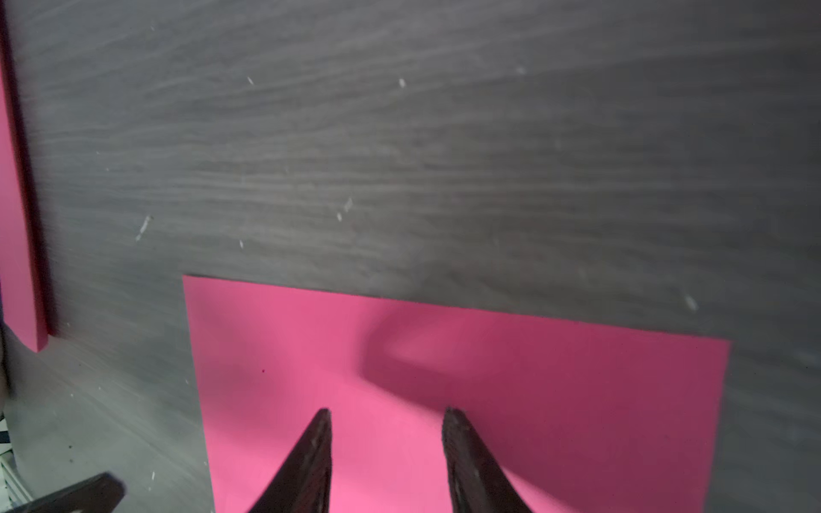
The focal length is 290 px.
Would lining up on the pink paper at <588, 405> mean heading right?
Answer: Yes.
